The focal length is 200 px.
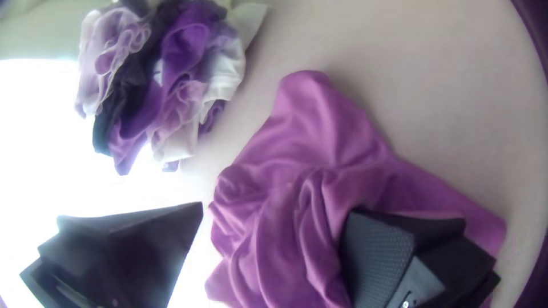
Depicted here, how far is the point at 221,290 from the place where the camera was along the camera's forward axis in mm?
117

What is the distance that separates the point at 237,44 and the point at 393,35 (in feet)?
0.571

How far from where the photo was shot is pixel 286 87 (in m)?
0.136

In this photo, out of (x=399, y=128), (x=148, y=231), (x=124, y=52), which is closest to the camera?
(x=148, y=231)

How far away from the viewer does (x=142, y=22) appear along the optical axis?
149 mm

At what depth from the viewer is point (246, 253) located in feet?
0.365

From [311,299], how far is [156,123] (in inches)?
9.57

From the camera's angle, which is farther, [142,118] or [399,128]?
[142,118]

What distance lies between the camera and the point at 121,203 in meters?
0.416

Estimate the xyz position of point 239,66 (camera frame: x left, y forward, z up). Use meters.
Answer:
(0.025, 0.220, 0.111)

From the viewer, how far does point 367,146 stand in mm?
110

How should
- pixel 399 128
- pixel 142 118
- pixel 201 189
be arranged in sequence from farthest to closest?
pixel 201 189
pixel 142 118
pixel 399 128

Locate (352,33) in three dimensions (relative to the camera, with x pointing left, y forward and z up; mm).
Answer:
(-81, 134, 110)

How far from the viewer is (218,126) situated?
28.1 centimetres

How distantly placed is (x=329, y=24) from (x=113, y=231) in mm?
216

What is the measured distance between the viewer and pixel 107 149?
0.235 metres

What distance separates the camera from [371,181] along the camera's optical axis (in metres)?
0.092

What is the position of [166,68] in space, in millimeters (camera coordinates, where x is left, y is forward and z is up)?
(104, 187, 101)

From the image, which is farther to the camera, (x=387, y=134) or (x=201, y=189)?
(x=201, y=189)

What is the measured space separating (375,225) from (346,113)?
7.8cm

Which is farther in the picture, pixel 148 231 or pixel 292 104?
pixel 292 104

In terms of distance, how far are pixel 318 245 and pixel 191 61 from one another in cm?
21.1

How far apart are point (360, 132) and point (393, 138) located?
0.028 m
